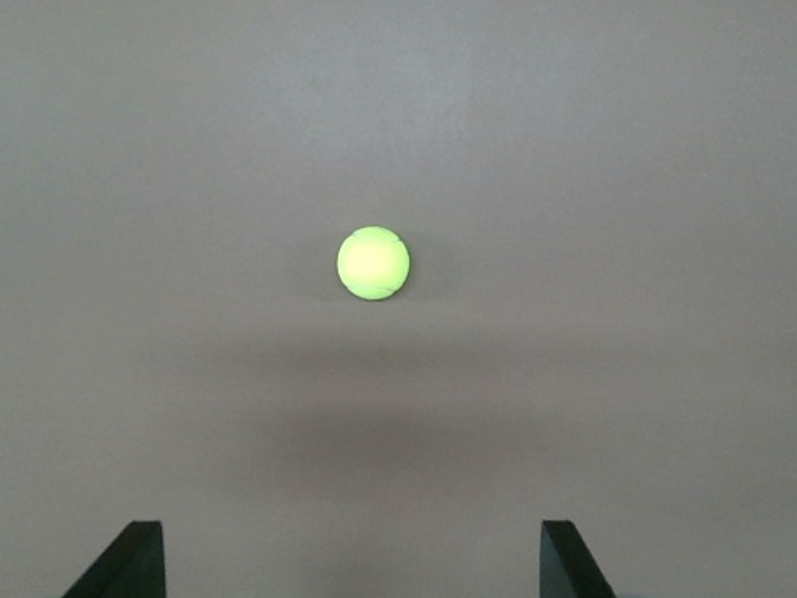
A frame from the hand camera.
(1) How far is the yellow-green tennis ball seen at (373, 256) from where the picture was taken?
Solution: Approx. 22.3 in.
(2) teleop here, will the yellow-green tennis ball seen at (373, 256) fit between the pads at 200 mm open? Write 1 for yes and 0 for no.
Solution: 1
